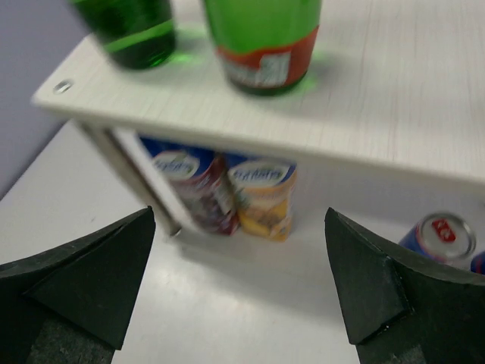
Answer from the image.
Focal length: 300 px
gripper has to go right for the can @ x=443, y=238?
Yes.
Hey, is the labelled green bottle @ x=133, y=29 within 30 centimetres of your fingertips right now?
Yes.
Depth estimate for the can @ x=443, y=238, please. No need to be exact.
29 centimetres.
